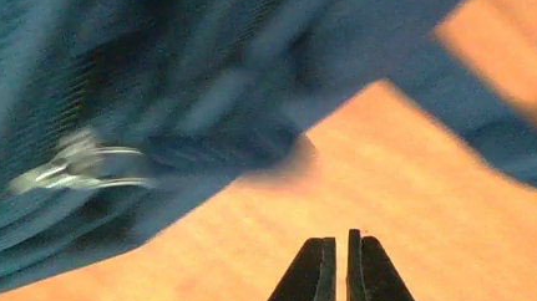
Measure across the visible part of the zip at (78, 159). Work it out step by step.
True size ≈ 2.0 cm
Edge pixels: (77, 132), (80, 189)
Apparent size = √((80 − 77)² + (189 − 132)²) = 57 px
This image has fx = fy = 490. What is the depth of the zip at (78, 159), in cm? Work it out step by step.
Distance = focal length × true size ÷ apparent size = 490 × 2.0 ÷ 57 = 17.2 cm
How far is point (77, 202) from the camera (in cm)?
16.6
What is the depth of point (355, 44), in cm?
15.9
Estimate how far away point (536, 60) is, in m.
0.173
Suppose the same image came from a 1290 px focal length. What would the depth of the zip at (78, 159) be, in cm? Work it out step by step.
Distance = focal length × true size ÷ apparent size = 1290 × 2.0 ÷ 57 = 45.3 cm
